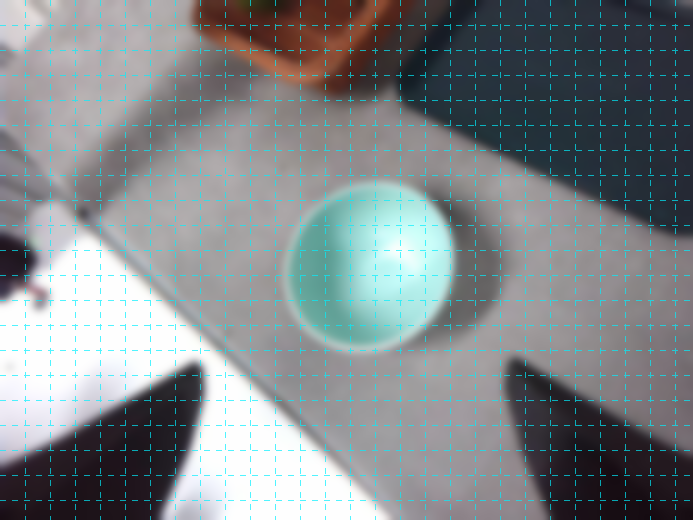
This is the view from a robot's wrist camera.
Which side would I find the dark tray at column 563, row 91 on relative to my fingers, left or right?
Right.
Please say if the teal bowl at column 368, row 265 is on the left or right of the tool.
Right.
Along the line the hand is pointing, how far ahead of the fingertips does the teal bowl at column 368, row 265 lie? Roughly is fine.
25 cm.
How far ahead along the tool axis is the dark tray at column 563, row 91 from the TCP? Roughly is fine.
30 cm.
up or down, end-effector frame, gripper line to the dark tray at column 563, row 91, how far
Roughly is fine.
6 cm up.
